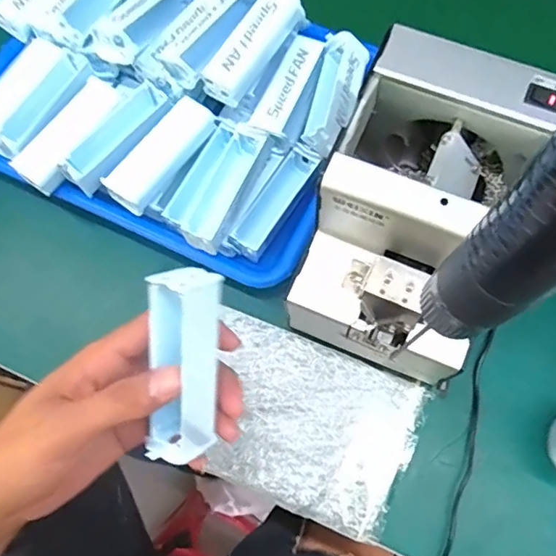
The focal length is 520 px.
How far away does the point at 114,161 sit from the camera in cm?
41.8

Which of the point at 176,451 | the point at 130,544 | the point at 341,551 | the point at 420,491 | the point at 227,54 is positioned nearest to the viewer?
the point at 176,451

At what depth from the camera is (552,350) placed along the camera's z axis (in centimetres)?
38.5

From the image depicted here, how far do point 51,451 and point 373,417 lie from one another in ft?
0.765

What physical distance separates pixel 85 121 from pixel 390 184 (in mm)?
272

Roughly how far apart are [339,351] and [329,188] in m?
0.154

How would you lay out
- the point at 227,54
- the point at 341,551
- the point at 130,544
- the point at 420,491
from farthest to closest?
the point at 130,544
the point at 341,551
the point at 227,54
the point at 420,491

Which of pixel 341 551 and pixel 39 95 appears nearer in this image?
pixel 39 95

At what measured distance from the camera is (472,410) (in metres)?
0.391

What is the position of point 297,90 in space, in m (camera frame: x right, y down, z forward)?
(0.016, -0.154, 0.435)

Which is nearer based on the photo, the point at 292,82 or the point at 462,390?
the point at 462,390

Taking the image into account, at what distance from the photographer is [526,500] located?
38.6 centimetres

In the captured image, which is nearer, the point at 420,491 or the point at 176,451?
the point at 176,451

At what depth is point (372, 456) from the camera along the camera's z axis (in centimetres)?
38.4

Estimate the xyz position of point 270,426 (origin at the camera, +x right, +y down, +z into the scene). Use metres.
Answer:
(-0.005, 0.114, 0.394)

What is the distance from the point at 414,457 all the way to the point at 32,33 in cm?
48.5

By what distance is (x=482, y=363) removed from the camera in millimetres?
399

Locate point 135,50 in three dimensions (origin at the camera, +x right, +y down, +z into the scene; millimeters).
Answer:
(-117, -187, 441)

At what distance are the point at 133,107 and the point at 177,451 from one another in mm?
290

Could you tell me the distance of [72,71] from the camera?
448 mm

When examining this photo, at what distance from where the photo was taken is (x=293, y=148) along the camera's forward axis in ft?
1.428

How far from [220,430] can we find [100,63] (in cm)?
33.4

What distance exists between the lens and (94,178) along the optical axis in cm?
41.9
